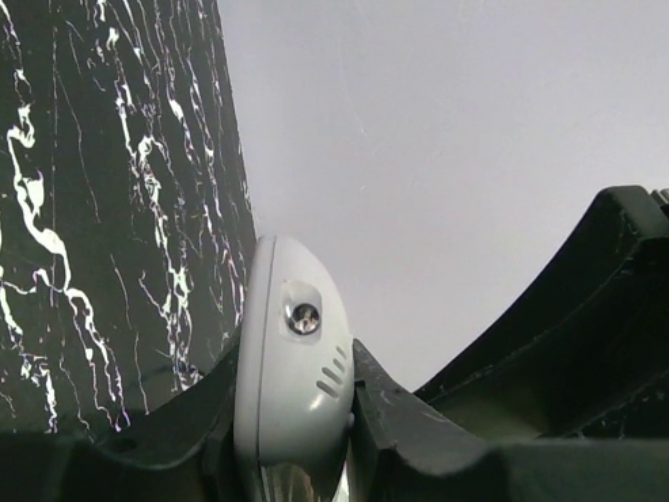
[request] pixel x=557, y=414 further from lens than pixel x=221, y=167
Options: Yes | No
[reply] No
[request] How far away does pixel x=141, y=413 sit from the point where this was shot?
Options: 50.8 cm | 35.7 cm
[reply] 35.7 cm
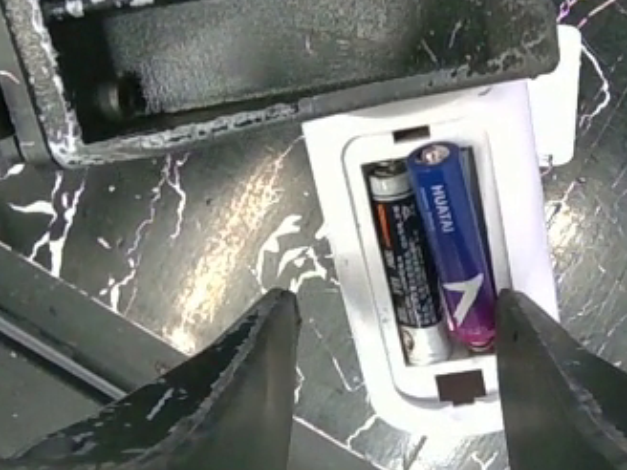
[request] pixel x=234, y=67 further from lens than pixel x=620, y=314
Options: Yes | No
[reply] No
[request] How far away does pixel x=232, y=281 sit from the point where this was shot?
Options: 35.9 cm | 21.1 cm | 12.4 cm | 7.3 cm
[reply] 35.9 cm
